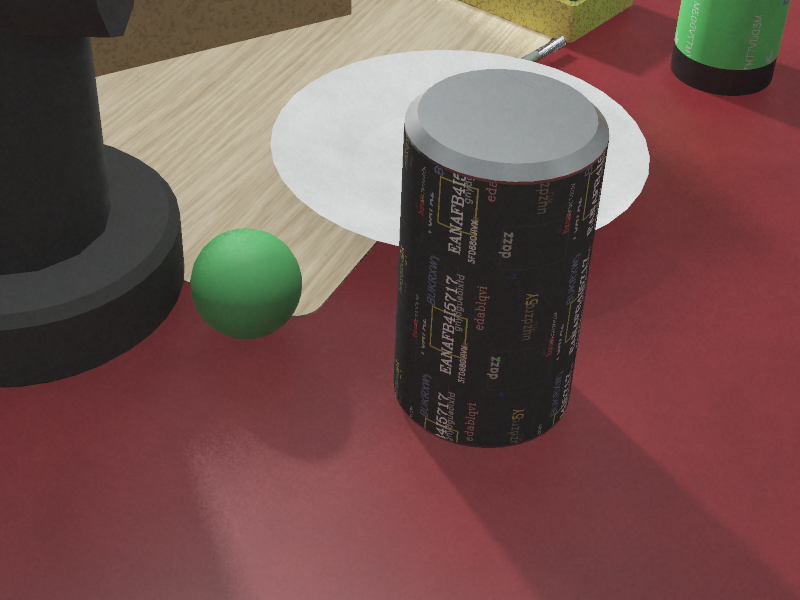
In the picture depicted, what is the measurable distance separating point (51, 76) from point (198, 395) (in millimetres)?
127

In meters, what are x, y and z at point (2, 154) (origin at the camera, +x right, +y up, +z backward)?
(-0.137, 0.050, -0.466)

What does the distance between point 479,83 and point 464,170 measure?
0.048m

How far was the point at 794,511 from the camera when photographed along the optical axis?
46.8 cm

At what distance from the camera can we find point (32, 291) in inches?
19.29

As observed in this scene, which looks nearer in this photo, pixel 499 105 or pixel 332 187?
pixel 499 105

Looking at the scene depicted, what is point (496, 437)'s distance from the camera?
1.568ft

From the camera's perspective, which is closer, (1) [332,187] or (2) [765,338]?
(2) [765,338]

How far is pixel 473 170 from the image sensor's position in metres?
0.411

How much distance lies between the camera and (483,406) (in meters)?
0.468

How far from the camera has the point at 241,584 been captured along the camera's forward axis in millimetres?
435

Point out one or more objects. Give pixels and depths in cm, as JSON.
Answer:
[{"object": "ball", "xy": [246, 283], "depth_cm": 49.8}]

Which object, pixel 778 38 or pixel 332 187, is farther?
pixel 778 38

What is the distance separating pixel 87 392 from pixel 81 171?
0.269ft

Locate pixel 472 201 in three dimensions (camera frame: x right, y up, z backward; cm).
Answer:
(2.2, 3.0, -41.6)

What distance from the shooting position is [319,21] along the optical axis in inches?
28.87

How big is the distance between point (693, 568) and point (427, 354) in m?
0.114

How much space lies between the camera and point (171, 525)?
453 mm
